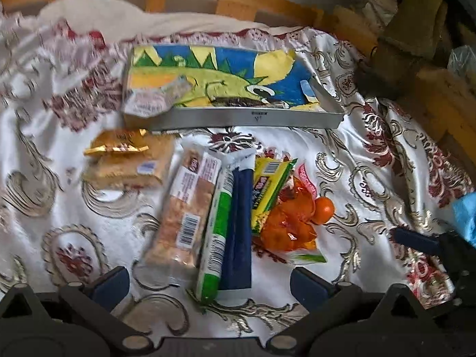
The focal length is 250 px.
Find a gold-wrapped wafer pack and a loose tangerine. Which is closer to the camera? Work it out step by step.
Gold-wrapped wafer pack: pixel (128, 163), depth: about 23.4 cm
Loose tangerine: pixel (323, 209), depth: about 27.3 cm
Comparison: 23.4 < 27.3
Answer: gold-wrapped wafer pack
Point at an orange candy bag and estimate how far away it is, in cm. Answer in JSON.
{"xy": [289, 219], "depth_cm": 23.2}
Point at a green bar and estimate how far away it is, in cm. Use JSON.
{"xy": [216, 230], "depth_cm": 21.5}
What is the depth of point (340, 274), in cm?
23.5
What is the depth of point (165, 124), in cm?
31.9
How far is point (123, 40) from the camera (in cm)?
44.3
